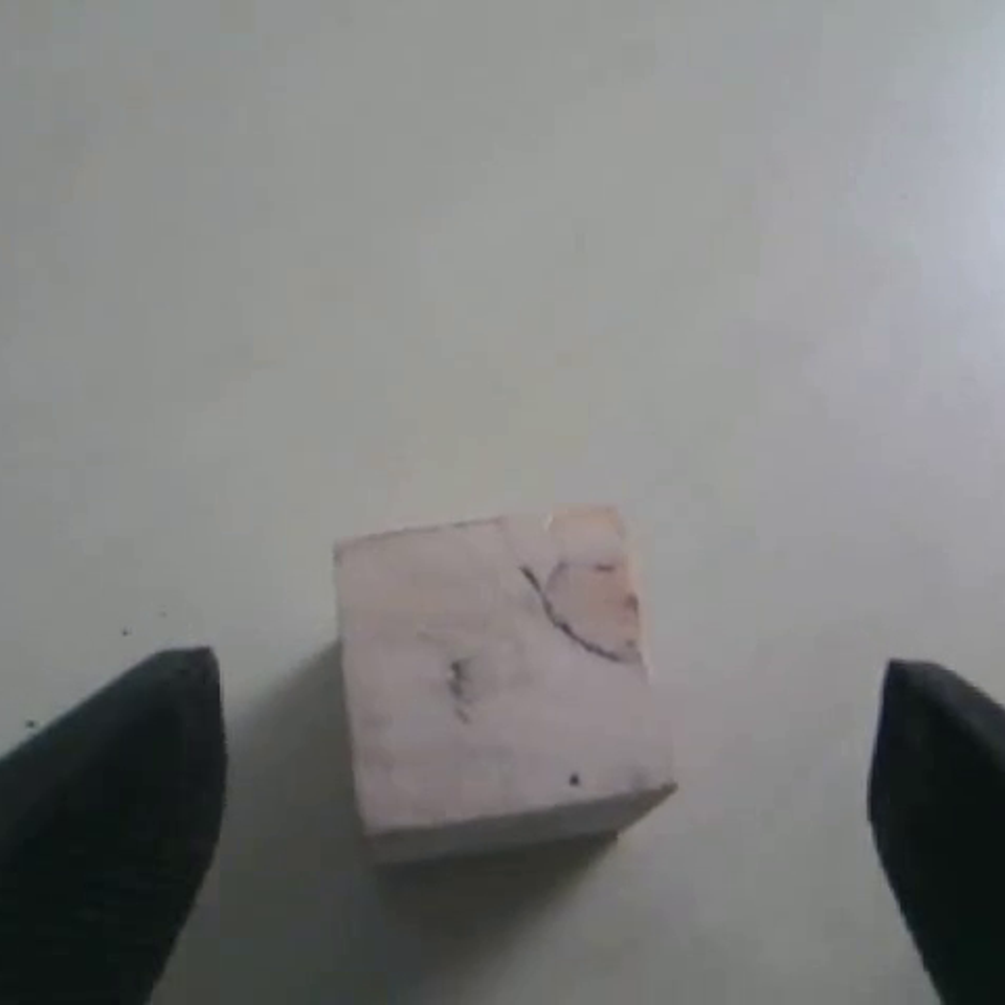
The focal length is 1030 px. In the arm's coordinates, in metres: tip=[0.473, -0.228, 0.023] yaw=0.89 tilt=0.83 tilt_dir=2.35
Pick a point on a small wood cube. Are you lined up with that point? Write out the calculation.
Small wood cube: at (505, 727)
Where the gripper would land if lowered vertically: (560, 738)
Gap right in the image ≈ -0.007 m
Gap up in the image ≈ 0.001 m
Image right, in the arm's axes = (cos(yaw), sin(yaw)) = (cos(0.89), sin(0.89)) = (0.629, 0.777)
Image up, in the arm's axes = (-sin(yaw), cos(yaw)) = (-0.777, 0.629)
Move = gap right × image right + gap up × image up = -0.007 × (0.629, 0.777) + 0.001 × (-0.777, 0.629) = (-0.005, -0.005) m
Goal = tip + move = (0.473, -0.228) + (-0.005, -0.005) = (0.468, -0.233) m
Length of the move = √((-0.005)² + (-0.005)²) = 0.007 m
Lined up (within 0.02 m)? 0.007 < 0.02, so yes
